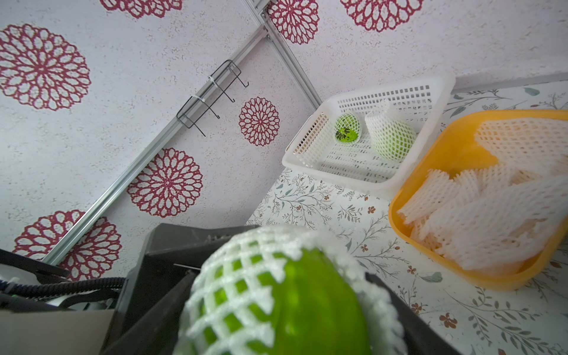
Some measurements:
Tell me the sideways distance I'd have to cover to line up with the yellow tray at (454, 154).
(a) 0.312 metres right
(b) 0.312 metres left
(a) 0.312 metres right
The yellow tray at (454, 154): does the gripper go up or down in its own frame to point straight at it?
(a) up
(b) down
(b) down
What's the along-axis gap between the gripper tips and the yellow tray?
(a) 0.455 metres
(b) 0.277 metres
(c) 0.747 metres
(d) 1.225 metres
(b) 0.277 metres
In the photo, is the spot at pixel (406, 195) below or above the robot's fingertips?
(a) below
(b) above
(b) above
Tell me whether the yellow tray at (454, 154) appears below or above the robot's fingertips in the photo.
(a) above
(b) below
(a) above
